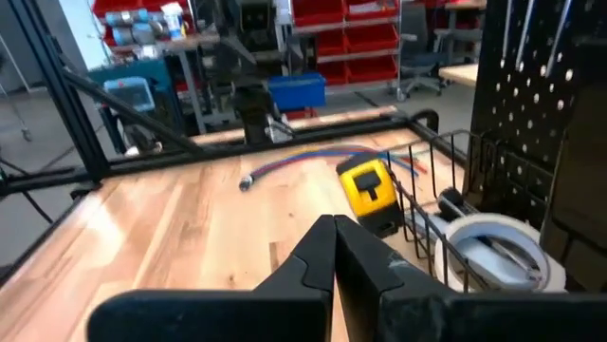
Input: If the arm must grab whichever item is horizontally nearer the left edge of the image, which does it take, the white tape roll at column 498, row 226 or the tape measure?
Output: The tape measure.
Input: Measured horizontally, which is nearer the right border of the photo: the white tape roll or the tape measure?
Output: The white tape roll.
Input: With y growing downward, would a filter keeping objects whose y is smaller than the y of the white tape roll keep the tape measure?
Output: Yes.
